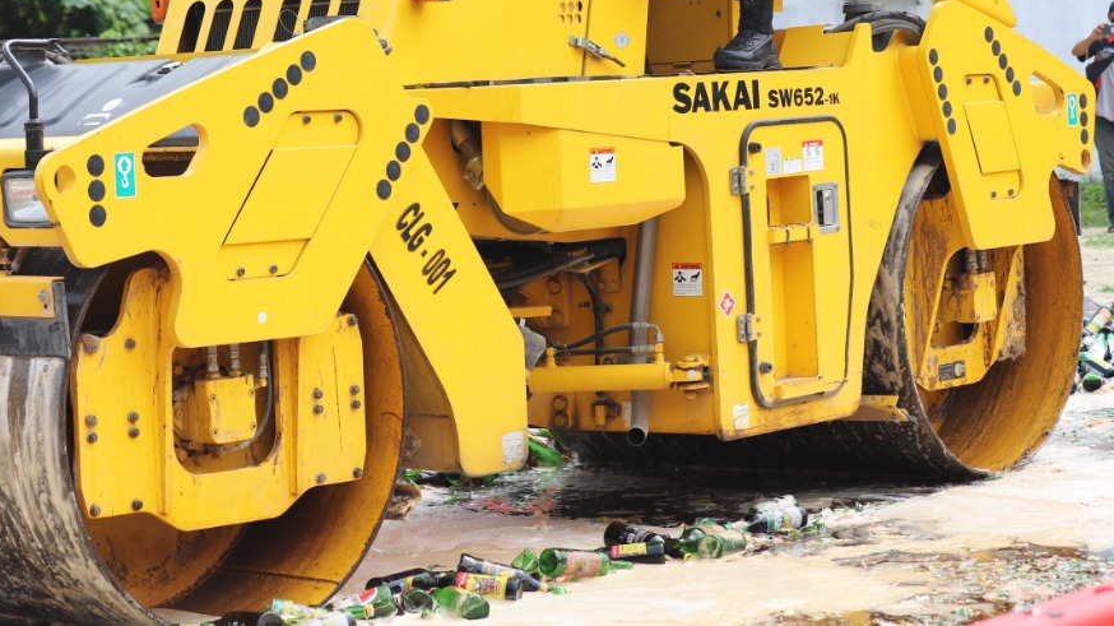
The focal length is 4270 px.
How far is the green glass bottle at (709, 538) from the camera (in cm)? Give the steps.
Endpoints: (677, 538), (749, 538)
True span: about 20.8 cm
Span in the image = 749 - 677 = 72 px
Distance from the camera = focal length * true span / span in the image = 4270 * 20.8 / 72 = 1233.6 cm
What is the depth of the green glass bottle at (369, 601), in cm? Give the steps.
Endpoints: (336, 610), (394, 597)
True span: about 15.3 cm
Span in the image = sqrt((394 - 336)^2 + (610 - 597)^2) = 59 px
Distance from the camera = focal length * true span / span in the image = 4270 * 15.3 / 59 = 1107.3 cm
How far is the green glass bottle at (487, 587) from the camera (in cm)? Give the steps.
Endpoints: (453, 582), (520, 589)
True span: about 17.8 cm
Span in the image = sqrt((520 - 453)^2 + (589 - 582)^2) = 67 px
Distance from the camera = focal length * true span / span in the image = 4270 * 17.8 / 67 = 1134.4 cm
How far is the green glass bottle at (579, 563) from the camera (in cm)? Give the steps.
Endpoints: (537, 560), (632, 565)
True span: about 26.4 cm
Span in the image = sqrt((632 - 537)^2 + (565 - 560)^2) = 95 px
Distance from the camera = focal length * true span / span in the image = 4270 * 26.4 / 95 = 1186.6 cm
